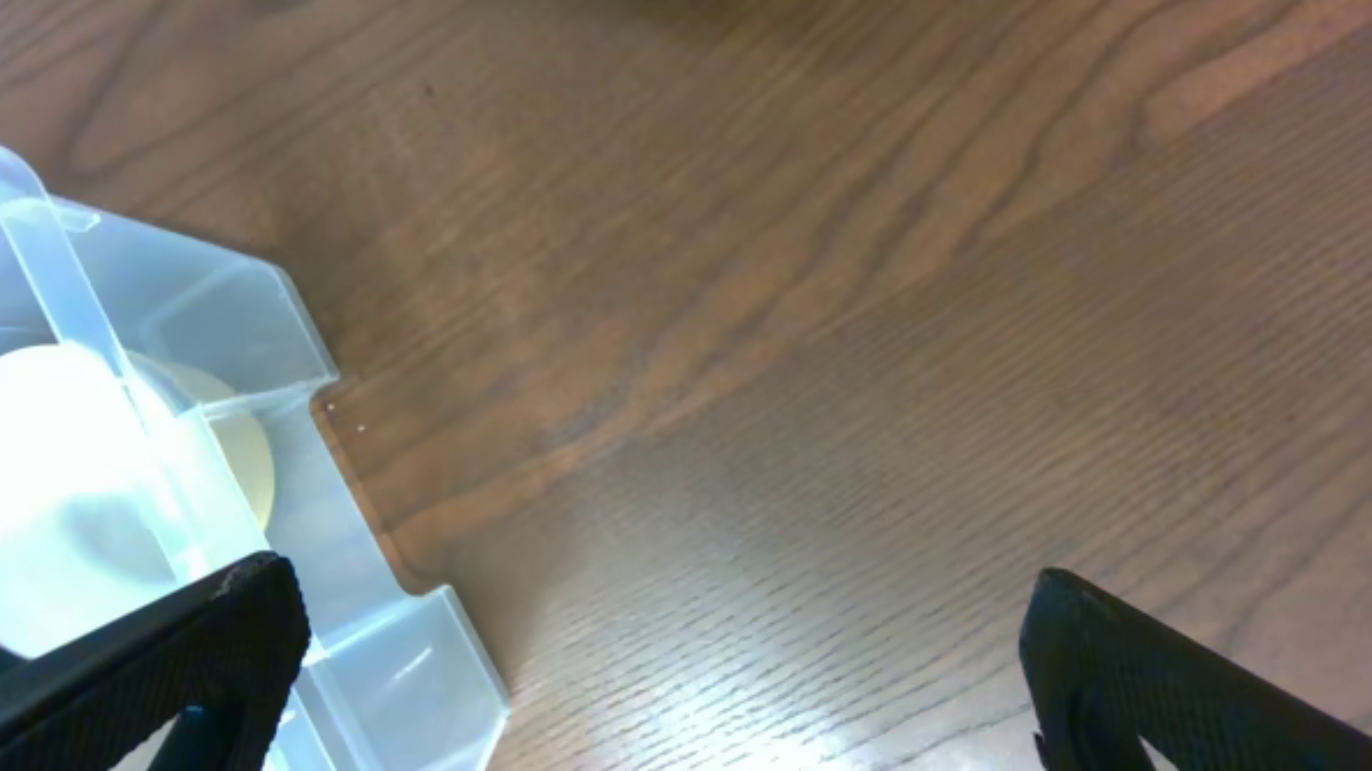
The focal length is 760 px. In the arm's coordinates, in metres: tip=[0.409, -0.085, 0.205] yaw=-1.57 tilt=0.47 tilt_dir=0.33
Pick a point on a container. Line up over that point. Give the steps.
Container: at (42, 272)
Spot straight below the gripper: (738, 441)
Error right in the image ≈ -0.187 m
Error up in the image ≈ 0.055 m
Image right, in the arm's axes = (cos(yaw), sin(yaw)) = (cos(-1.57), sin(-1.57)) = (0.001, -1.000)
Image up, in the arm's axes = (-sin(yaw), cos(yaw)) = (1.000, 0.001)
Move = error right · image right + error up · image up = -0.187 · (0.001, -1.000) + 0.055 · (1.000, 0.001) = (0.055, 0.187) m
Goal = tip + move = (0.409, -0.085) + (0.055, 0.187) = (0.464, 0.102) m
Distance to move = √(0.055² + 0.187²) = 0.195 m
Lined up before moving (within 0.02 m)? 0.195 ≥ 0.02, so no
